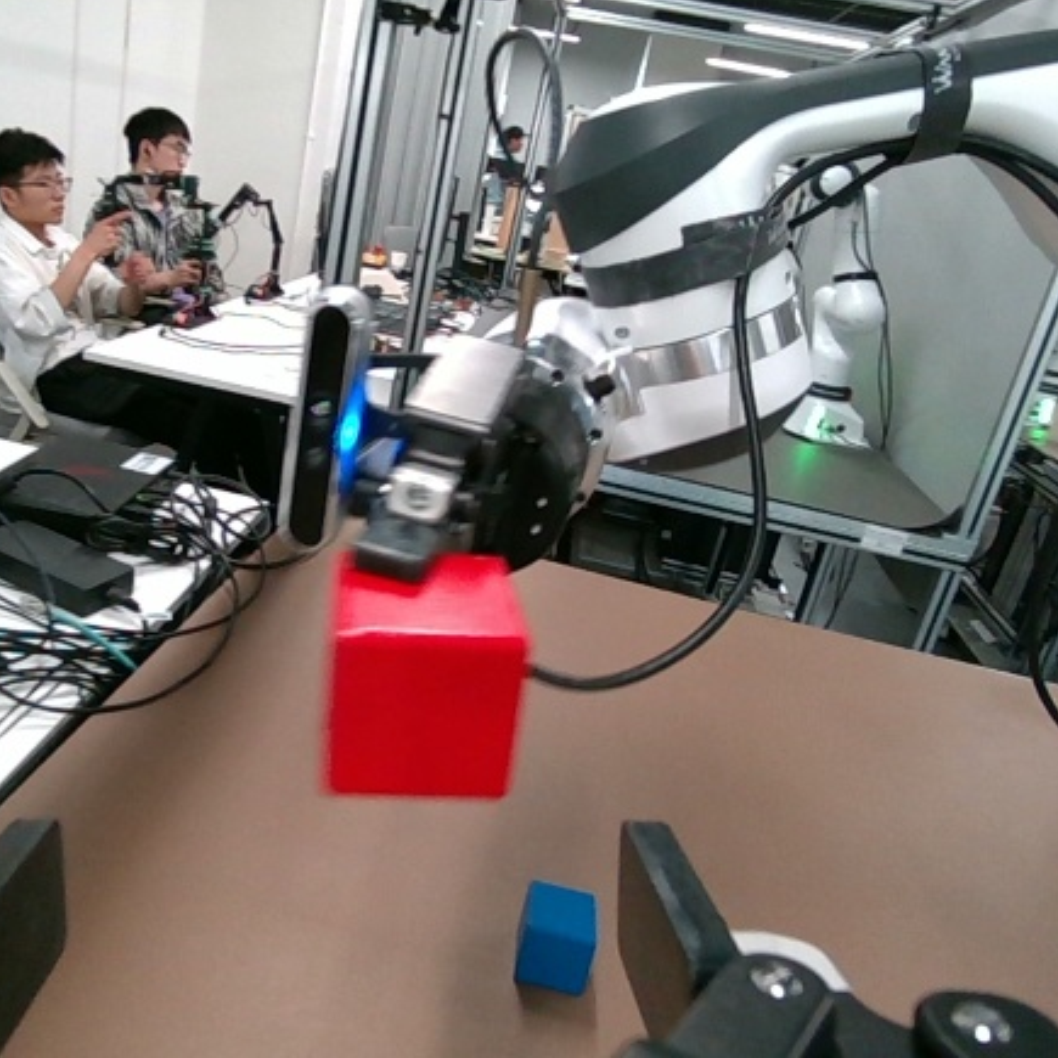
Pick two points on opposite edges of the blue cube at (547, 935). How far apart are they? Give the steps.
Physical span: about 5.2 cm
Edge pixels: (521, 929), (594, 946)
Span in the image = sqrt((594 - 521)^2 + (946 - 929)^2) = 75 px
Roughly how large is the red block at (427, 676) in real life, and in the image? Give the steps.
Physical span: about 8.7 cm
Edge pixels: (422, 793), (433, 567)
Span in the image = sqrt((433 - 422)^2 + (793 - 567)^2) = 226 px
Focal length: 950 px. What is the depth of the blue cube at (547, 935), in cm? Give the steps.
Depth = focal length * physical span / span in the image = 950 * 5.2 / 75 = 65.9 cm
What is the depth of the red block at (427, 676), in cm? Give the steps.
Depth = focal length * physical span / span in the image = 950 * 8.7 / 226 = 36.6 cm
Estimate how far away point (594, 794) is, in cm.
91.7
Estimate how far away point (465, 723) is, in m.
0.350
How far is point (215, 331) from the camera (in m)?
2.739
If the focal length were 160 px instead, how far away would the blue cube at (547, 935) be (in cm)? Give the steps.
Depth = focal length * physical span / span in the image = 160 * 5.2 / 75 = 11.1 cm
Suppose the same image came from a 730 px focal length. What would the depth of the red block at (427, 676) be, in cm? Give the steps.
Depth = focal length * physical span / span in the image = 730 * 8.7 / 226 = 28.1 cm
